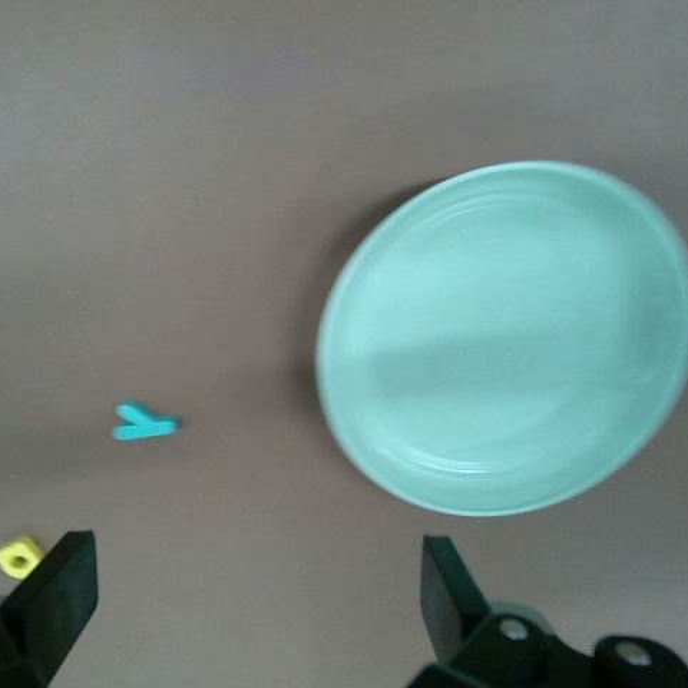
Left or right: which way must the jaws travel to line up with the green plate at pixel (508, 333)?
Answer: right
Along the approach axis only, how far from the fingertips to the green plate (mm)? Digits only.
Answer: 151
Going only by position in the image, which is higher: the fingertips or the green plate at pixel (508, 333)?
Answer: the green plate at pixel (508, 333)
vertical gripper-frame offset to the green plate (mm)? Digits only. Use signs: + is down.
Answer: -50
